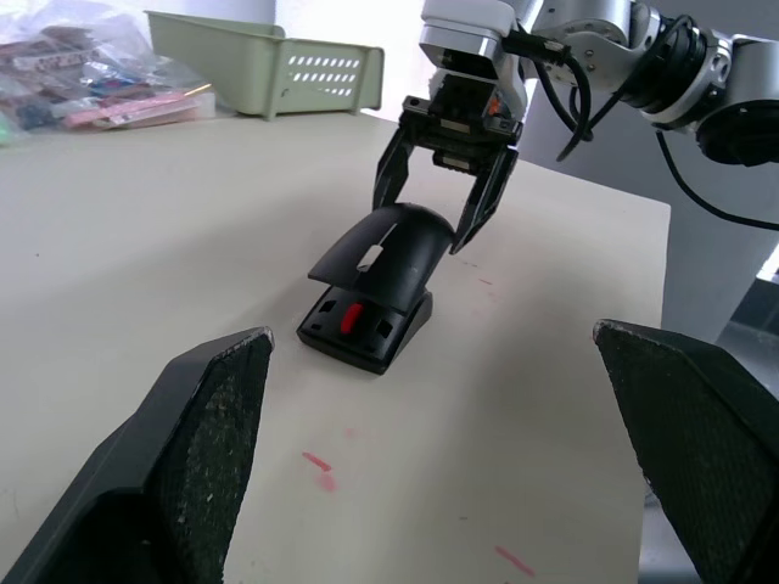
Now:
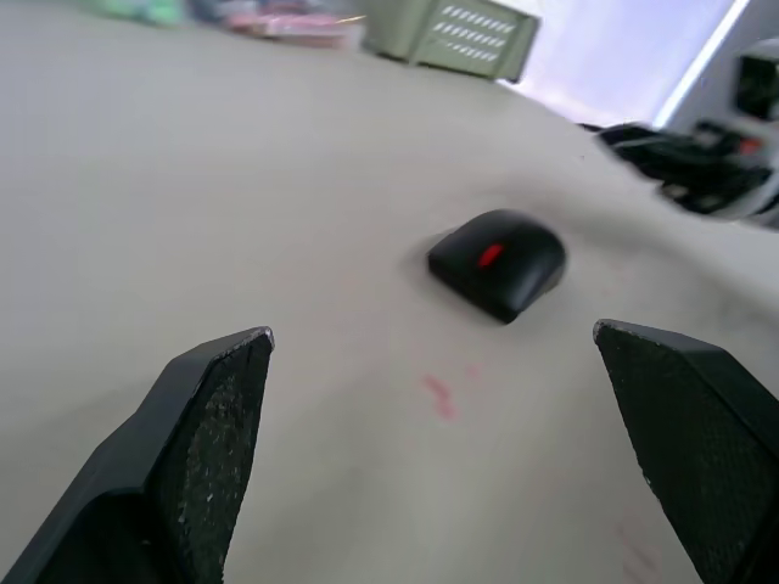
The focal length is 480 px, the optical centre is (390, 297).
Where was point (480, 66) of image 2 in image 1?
[338, 102]
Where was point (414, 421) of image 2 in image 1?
[299, 508]
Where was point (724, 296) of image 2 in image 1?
[586, 277]
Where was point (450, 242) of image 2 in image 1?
[316, 311]
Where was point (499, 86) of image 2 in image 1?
[364, 116]
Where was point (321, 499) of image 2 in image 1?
out of view
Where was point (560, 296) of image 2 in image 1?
[434, 327]
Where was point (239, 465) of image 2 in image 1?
on the gripper
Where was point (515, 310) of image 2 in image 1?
[386, 362]
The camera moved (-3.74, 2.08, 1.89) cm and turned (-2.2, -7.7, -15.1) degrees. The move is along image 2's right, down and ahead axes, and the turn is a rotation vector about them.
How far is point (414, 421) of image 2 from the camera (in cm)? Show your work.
Match in image 1: (299, 508)
Lens distortion: small
Corrected for the turn = (299, 508) rotated by (2.2, 7.7, 15.1) degrees = (317, 461)
Shift in x = 317 - 414 = -97 px
Pixels from centre = 317 - 390 = -73 px
Depth = (focal length × move right - pixels from centre × move ahead) / shift = (480 × (-3.74) - (-73) × 1.89) / (-97) = (-1795.2 - (-137.97)) / (-97) = -1657.23 / (-97) = 17.1 cm
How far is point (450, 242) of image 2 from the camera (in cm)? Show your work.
Match in image 1: (316, 311)
Lens distortion: small
Corrected for the turn = (316, 311) rotated by (2.2, 7.7, 15.1) degrees = (382, 282)
Shift in x = 382 - 450 = -68 px
Pixels from centre = 382 - 390 = -8 px
Depth = (focal length × move right - pixels from centre × move ahead) / shift = (480 × (-3.74) - (-8) × 1.89) / (-68) = (-1795.2 - (-15.12)) / (-68) = -1780.08 / (-68) = 26.2 cm
